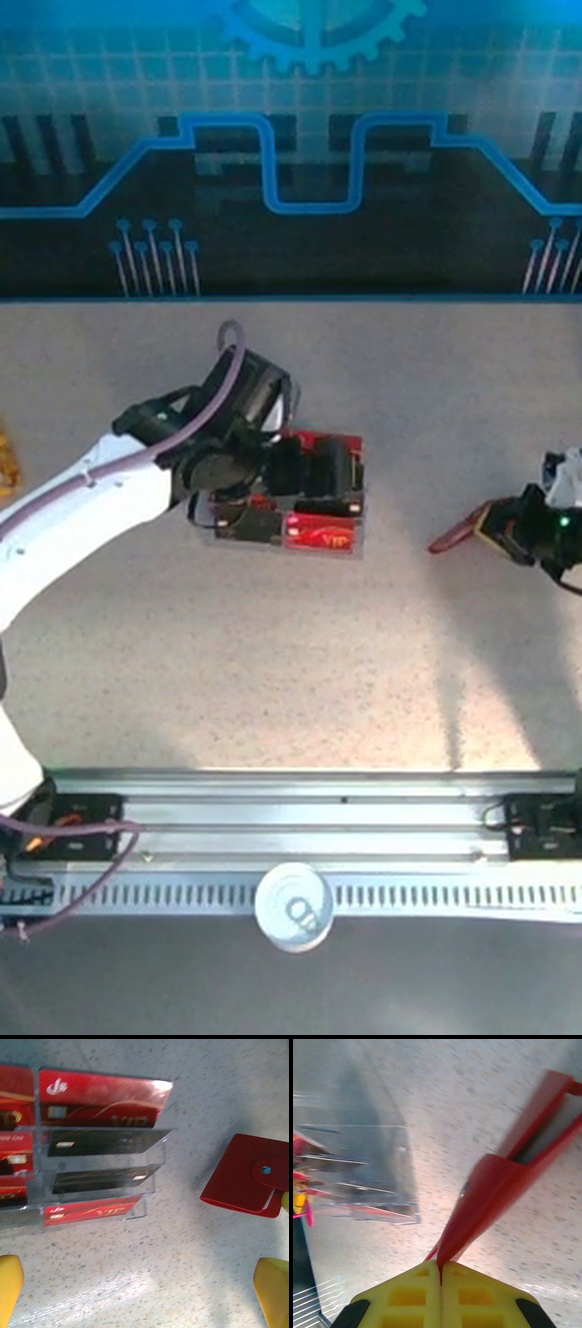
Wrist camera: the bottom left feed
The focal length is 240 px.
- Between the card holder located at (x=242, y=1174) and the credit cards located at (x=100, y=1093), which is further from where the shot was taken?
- The card holder
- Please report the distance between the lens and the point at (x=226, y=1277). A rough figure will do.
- 33 cm
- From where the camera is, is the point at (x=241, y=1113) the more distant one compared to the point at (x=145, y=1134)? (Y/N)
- Y
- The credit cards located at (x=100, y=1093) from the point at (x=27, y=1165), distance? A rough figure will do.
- 7 cm
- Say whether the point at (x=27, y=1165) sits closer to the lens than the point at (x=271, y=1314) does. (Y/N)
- N
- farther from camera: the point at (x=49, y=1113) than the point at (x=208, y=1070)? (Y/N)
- N
